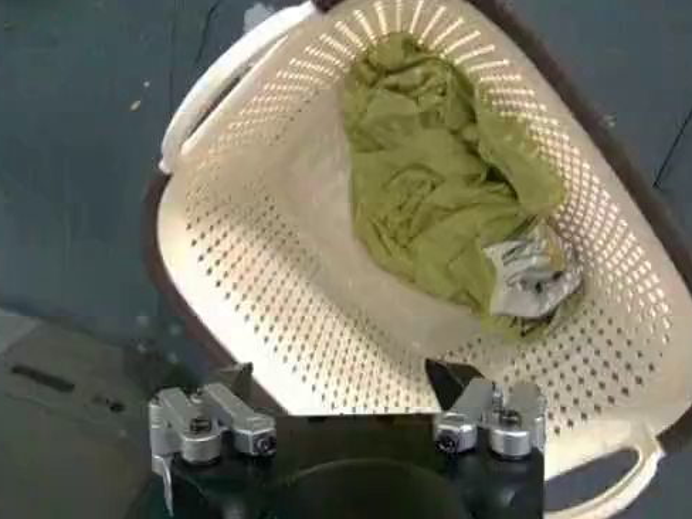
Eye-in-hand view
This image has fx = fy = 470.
### Need depth of the point at (550, 257) from the camera. Use cm. Leave out the unit.
47.3

### Need depth of the point at (484, 229) from the camera. Use cm. Leave out the unit.
50.2

### Need depth of the point at (689, 426) from the camera. Use cm. Leave out the unit.
35.5

### Need depth of the point at (643, 437) from the camera. Use cm. Leave out the unit.
36.1

### Need depth of the point at (667, 420) from the camera. Use cm. Leave out the unit.
36.0

### Need depth of the point at (637, 491) from the camera. Use cm. Leave out the unit.
34.9

### If I'm looking through this camera, how far away is the point at (560, 465) (cm)? Leave out the unit.
39.6

